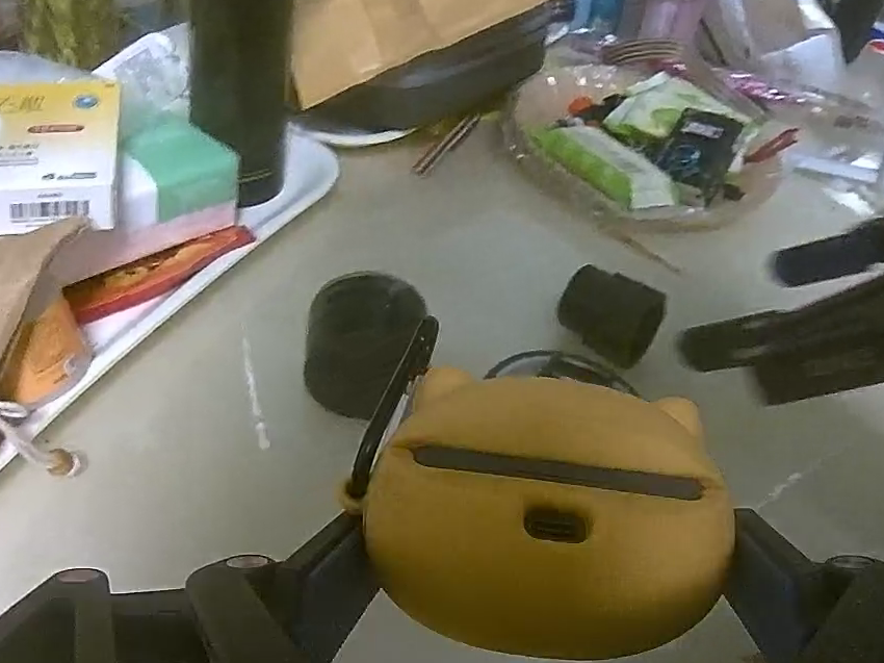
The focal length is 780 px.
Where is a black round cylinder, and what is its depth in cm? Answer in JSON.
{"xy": [364, 334], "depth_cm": 32.4}
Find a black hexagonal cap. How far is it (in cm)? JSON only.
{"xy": [612, 315], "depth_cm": 40.4}
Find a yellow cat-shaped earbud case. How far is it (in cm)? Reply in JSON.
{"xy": [549, 527], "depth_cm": 11.6}
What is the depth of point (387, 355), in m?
0.328
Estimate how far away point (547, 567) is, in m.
0.112
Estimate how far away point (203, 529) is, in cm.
29.3
